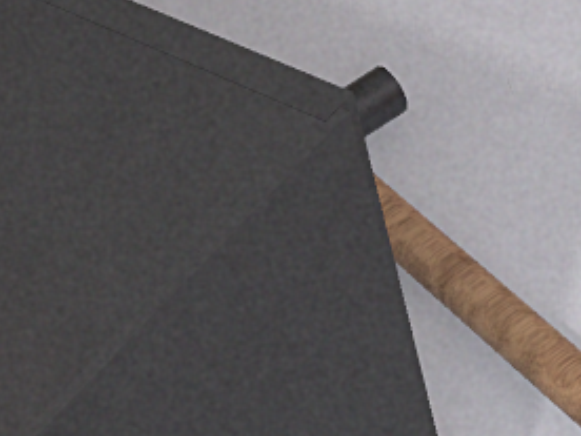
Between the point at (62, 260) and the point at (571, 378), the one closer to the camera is the point at (62, 260).
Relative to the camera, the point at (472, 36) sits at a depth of 982 mm.
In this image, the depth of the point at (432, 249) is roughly 854 mm.
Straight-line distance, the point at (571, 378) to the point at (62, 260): 331 mm.
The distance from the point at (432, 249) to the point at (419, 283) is 19 mm.
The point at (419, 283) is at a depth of 863 mm.
